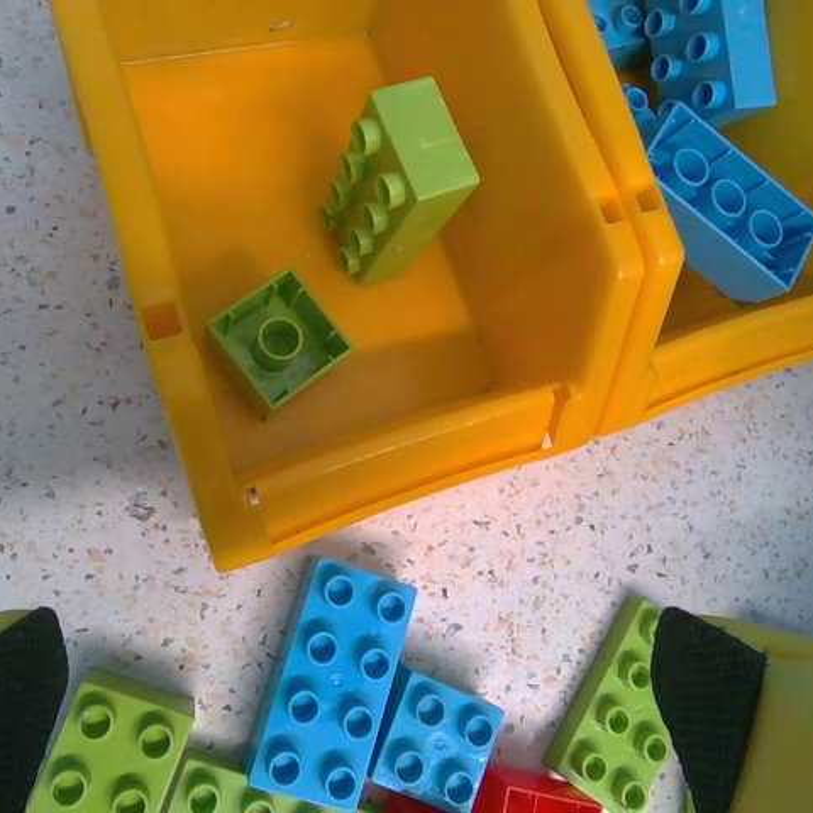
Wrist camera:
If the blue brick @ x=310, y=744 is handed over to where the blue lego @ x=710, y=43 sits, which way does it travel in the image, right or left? right
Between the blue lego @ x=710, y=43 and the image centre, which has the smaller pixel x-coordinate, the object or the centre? the centre
